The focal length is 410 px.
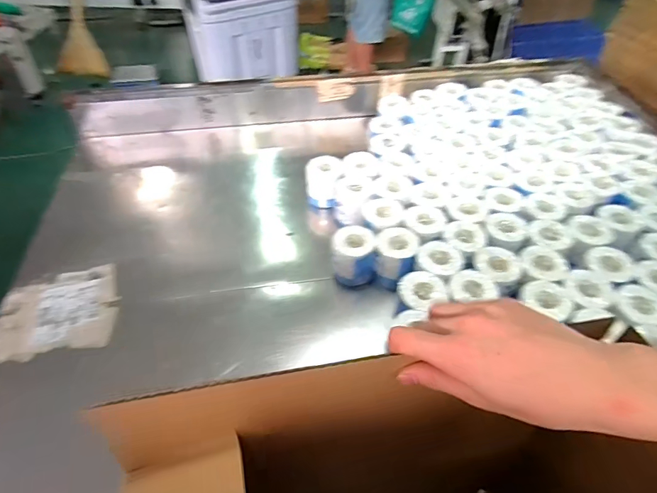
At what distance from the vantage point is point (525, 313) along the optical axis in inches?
10.92

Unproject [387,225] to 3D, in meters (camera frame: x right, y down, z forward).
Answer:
(0.138, -0.049, 0.972)

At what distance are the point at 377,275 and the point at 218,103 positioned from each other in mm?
822

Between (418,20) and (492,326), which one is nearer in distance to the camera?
(492,326)

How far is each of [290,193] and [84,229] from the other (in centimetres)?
70.9

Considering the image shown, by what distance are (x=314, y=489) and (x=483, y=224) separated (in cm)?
75.4

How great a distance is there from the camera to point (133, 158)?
1.45m

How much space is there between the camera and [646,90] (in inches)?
50.55

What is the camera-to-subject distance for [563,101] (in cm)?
132.4

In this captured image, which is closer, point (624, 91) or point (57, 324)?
point (57, 324)

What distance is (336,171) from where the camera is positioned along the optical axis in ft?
3.65

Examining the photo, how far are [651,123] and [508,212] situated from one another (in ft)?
2.06

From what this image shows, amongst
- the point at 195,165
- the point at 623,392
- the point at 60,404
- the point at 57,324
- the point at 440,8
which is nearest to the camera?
the point at 623,392

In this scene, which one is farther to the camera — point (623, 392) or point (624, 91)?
point (624, 91)

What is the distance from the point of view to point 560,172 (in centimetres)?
109.4

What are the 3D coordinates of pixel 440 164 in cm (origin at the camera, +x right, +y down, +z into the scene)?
(30.9, -22.5, 113.3)

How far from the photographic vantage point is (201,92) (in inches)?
53.25

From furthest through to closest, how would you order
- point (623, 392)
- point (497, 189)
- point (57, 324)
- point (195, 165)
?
1. point (195, 165)
2. point (497, 189)
3. point (57, 324)
4. point (623, 392)

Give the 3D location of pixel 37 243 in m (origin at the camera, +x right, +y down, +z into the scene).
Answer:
(-0.830, -0.009, 1.174)

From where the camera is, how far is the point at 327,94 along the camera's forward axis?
4.560 ft

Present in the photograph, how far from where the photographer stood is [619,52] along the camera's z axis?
1.33m

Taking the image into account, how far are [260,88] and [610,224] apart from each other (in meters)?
1.09

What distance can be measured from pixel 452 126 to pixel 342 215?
471 mm
